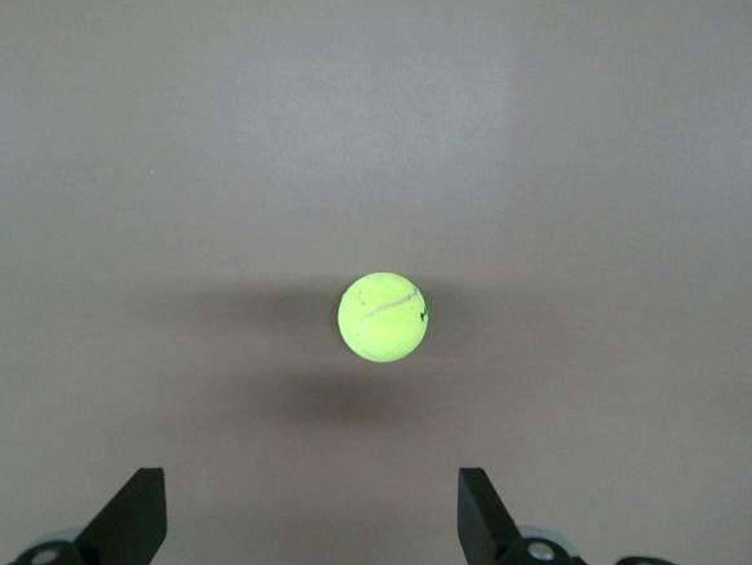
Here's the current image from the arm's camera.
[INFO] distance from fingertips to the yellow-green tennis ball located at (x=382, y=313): 17.9 cm
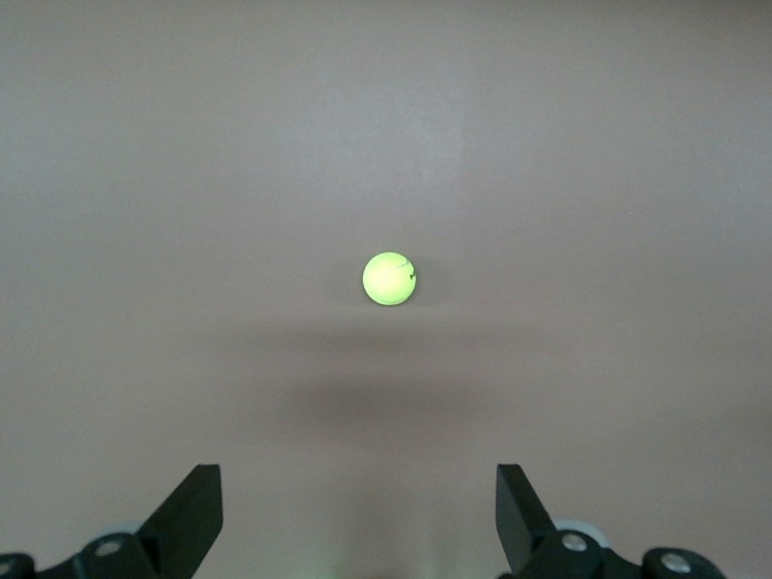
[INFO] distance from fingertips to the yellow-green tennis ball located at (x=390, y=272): 39.0 cm
